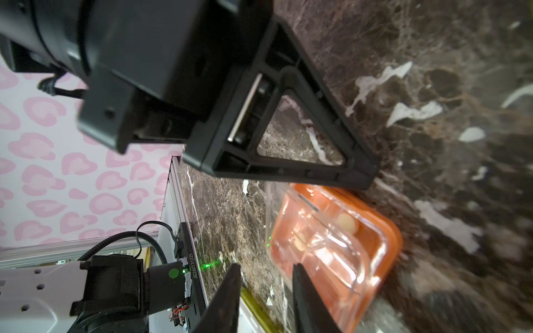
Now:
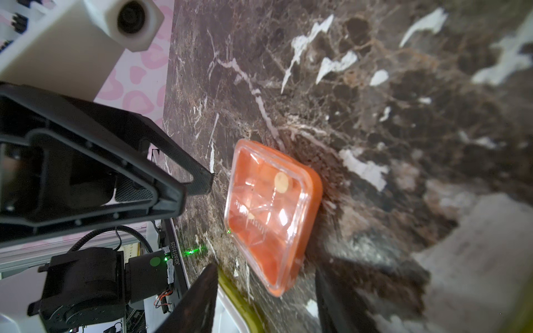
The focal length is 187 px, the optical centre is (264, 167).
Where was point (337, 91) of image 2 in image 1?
[415, 139]
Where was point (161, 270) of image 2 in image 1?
[179, 283]
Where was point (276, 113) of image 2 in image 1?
[331, 147]
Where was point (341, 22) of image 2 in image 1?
[422, 71]
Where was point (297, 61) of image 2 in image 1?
[363, 100]
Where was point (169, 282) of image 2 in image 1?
[186, 296]
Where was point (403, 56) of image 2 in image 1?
[506, 118]
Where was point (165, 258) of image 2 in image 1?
[183, 270]
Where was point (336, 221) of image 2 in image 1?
[407, 273]
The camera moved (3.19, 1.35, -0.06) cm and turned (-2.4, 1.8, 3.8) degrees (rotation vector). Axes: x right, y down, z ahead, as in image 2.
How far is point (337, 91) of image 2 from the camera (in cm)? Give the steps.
In image 1: (415, 139)
Lens distortion: small, but non-square pixels can throw off triangulation
Depth: about 9.0 cm
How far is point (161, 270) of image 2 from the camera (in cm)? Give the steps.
In image 1: (179, 283)
Lens distortion: small, but non-square pixels can throw off triangulation
Depth: about 30.3 cm
